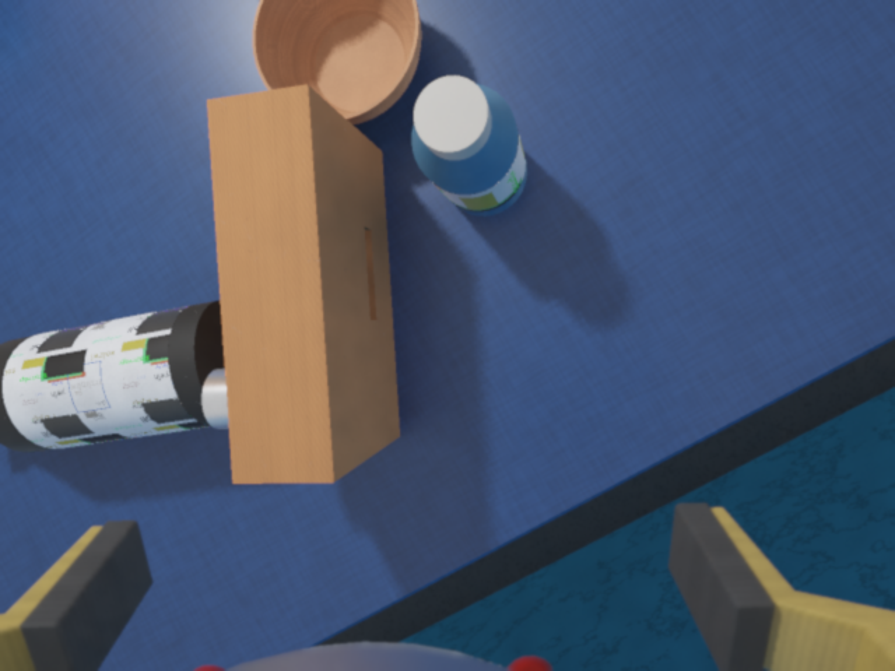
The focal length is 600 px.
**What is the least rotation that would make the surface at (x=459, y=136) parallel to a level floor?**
Roughly 0 deg

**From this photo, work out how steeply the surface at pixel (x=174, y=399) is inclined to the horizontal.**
Roughly 26 deg

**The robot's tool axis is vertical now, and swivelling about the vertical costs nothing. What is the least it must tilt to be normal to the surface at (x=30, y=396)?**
Roughly 3 deg

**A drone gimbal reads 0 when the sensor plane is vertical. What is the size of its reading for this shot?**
Roughly 79 deg

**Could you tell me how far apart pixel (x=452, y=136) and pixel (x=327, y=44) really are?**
Roughly 16cm

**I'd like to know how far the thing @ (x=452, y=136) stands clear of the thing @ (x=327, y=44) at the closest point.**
Roughly 3cm

